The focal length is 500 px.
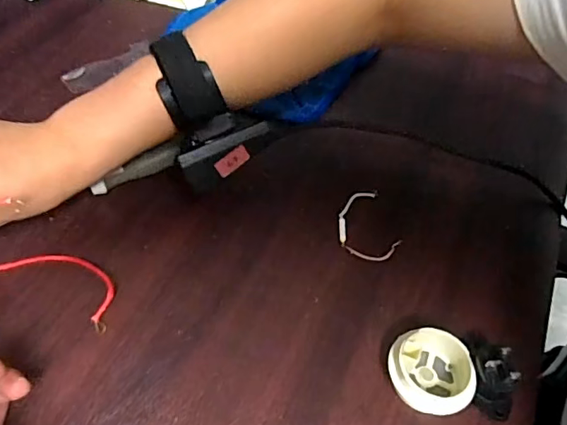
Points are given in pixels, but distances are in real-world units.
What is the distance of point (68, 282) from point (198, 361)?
9.8 centimetres

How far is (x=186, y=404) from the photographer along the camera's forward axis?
274 millimetres

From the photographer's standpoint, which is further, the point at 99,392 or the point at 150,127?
the point at 150,127

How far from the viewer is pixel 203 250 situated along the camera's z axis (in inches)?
13.12

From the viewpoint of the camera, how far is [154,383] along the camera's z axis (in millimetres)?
279

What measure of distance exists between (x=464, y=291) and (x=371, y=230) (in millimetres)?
73

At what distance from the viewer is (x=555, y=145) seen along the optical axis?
425mm

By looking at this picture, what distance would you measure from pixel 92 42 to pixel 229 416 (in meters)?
0.374

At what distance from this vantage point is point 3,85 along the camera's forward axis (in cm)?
42.9

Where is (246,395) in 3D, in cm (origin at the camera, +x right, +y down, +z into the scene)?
(-2.1, 10.2, 28.0)

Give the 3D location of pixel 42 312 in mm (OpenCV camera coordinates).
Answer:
(-146, 60, 300)

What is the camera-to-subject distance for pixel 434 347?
303mm

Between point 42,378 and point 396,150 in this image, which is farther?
point 396,150

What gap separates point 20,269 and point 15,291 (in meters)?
0.015

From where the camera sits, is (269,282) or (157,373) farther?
(269,282)

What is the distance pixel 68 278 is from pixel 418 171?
0.259 meters

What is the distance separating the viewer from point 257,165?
14.32 inches

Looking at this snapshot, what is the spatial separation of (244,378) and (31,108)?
0.990ft

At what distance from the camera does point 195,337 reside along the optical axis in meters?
0.297

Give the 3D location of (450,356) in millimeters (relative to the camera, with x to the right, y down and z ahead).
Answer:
(99, 85, 298)

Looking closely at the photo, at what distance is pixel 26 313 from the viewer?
0.298m

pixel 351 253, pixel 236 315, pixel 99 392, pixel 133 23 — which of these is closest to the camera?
pixel 99 392

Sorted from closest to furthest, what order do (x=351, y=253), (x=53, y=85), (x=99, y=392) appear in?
(x=99, y=392)
(x=351, y=253)
(x=53, y=85)
